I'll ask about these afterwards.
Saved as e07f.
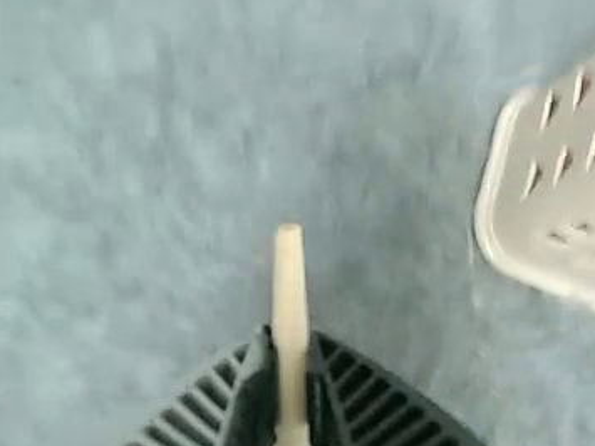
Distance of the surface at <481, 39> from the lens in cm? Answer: approximately 27.6 centimetres
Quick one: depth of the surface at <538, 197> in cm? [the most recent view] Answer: approximately 23.8 centimetres
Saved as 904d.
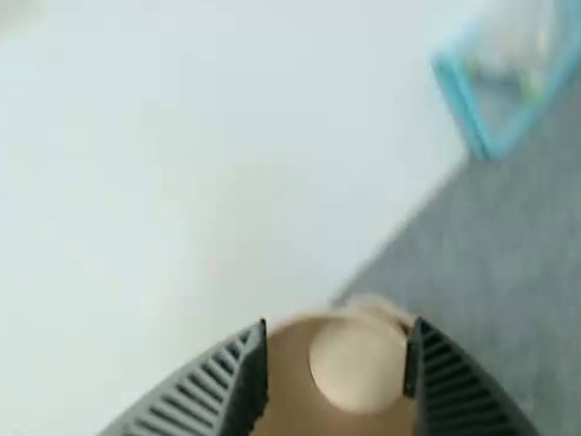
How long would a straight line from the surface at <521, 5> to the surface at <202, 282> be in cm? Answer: approximately 40.5 centimetres
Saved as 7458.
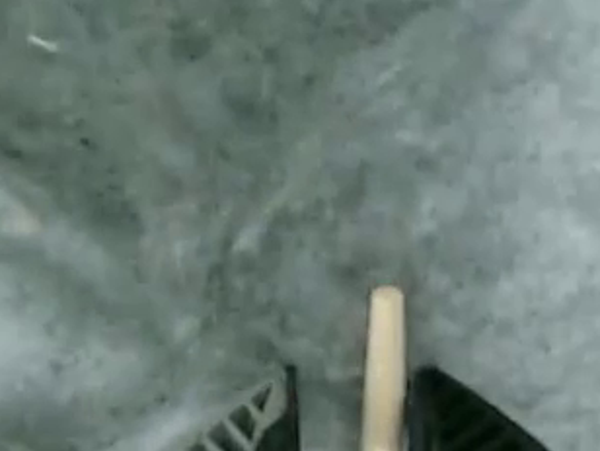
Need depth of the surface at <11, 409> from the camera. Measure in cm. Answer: approximately 11.8 centimetres
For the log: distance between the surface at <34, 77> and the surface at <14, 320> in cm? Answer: approximately 3.1 centimetres
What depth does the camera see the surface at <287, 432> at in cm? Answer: approximately 11.1 centimetres
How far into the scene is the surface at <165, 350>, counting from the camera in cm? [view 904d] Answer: approximately 45.0 centimetres
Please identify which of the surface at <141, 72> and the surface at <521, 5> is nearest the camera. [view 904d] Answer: the surface at <141, 72>
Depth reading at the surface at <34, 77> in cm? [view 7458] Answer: approximately 10.2 centimetres
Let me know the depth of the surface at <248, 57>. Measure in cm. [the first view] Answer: approximately 24.8 centimetres
